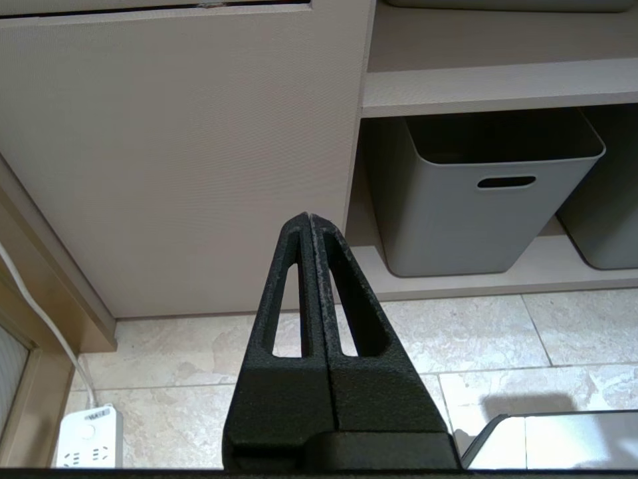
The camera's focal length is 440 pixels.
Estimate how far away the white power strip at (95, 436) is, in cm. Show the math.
Real size ≈ 9.8 cm
Edge pixels: (59, 436), (122, 436)
Size in pixels = 122 - 59 = 63 px
Depth = focal length · real size / size in pixels = 440 · 9.8 / 63 = 68.4 cm
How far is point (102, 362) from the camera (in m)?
0.79
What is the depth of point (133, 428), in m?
0.72
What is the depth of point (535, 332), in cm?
79.1
